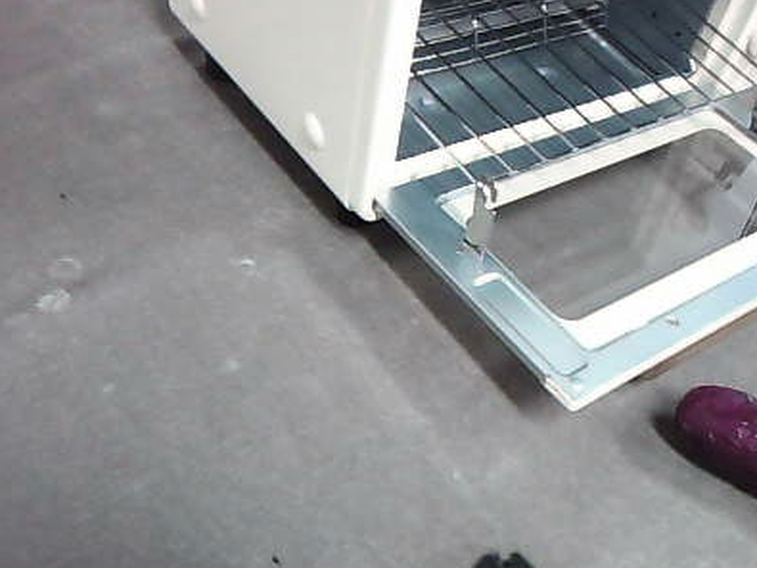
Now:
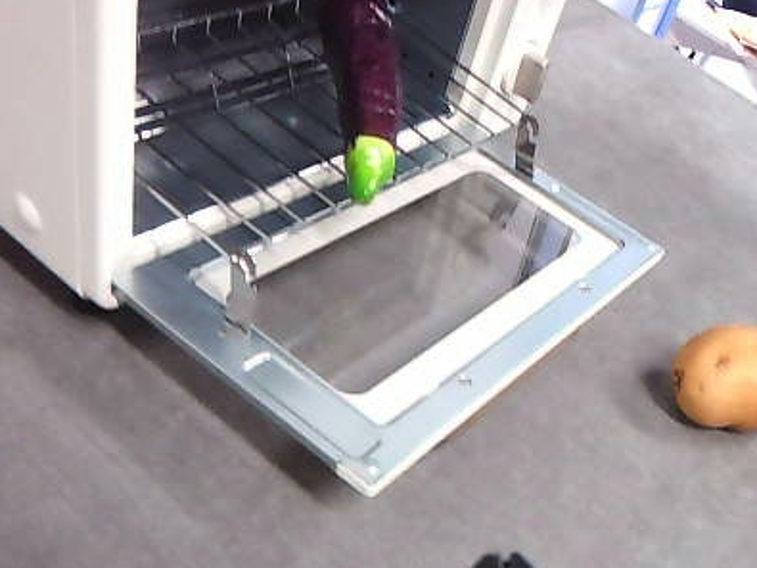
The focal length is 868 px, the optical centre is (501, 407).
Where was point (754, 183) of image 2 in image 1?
out of view
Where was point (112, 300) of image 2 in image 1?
[371, 214]
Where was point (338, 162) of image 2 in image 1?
[582, 109]
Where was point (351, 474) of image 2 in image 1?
[558, 388]
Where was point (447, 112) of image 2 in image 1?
[690, 69]
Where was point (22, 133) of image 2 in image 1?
[320, 57]
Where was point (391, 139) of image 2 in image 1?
[634, 91]
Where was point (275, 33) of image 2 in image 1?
out of view
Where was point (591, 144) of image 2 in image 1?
out of view
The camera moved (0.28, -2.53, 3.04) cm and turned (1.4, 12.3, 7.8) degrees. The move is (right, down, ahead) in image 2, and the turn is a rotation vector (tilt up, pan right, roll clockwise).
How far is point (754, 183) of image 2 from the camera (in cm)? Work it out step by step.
In image 1: out of view, so can't triangulate
Depth ≈ 77.0 cm
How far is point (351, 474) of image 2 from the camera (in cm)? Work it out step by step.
In image 1: (558, 388)
Lens distortion: small
Without the rotation = (558, 388) rotated by (-1.4, -12.3, -7.8) degrees = (369, 414)
Parallax in y = 414 - 474 = -60 px
Pixels from centre = 414 - 407 = 7 px
Depth = (focal length * move down - pixels from centre * move ahead) / parallax = (868 * (-2.53) - 7 * 3.04) / (-60) = (-2196.04 - 21.28) / (-60) = -2217.32 / (-60) = 37.0 cm
